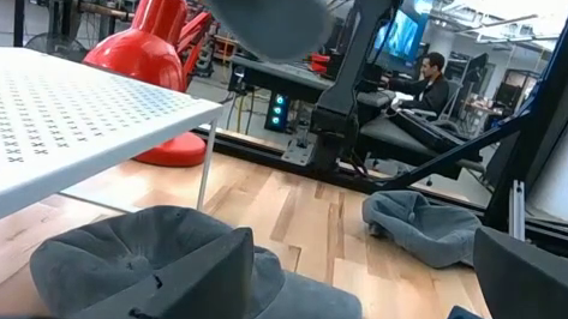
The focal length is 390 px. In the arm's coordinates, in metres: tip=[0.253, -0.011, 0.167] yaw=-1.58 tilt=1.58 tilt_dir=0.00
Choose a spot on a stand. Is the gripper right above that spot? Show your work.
Stand: pixel (51, 112)
Spot straight below the gripper: below the image
Gap right in the image ≈ -0.200 m
Gap up in the image ≈ 0.167 m
Image right, in the arm's axes = (cos(yaw), sin(yaw)) = (cos(-1.58), sin(-1.58)) = (-0.009, -1.000)
Image up, in the arm's axes = (-sin(yaw), cos(yaw)) = (1.000, -0.009)
Move = gap right × image right + gap up × image up = -0.200 × (-0.009, -1.000) + 0.167 × (1.000, -0.009) = (0.169, 0.198) m
Target = tip + move = (0.253, -0.011) + (0.169, 0.198) = (0.422, 0.187) m
Distance to move = √(0.169² + 0.198²) = 0.260 m
Lined up (within 0.02 m)? 0.260 ≥ 0.02, so no
